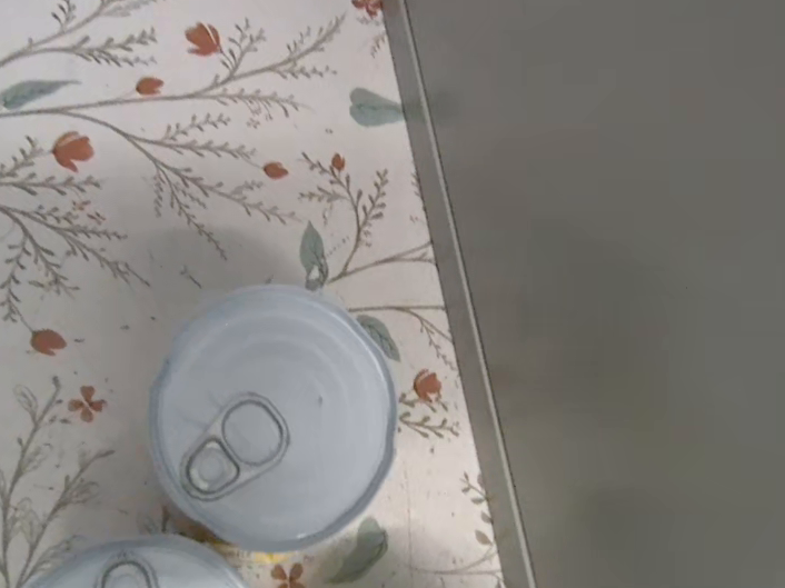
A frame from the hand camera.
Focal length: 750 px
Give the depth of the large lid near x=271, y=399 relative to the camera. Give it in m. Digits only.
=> 0.223
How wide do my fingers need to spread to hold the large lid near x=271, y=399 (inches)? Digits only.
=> 2.8
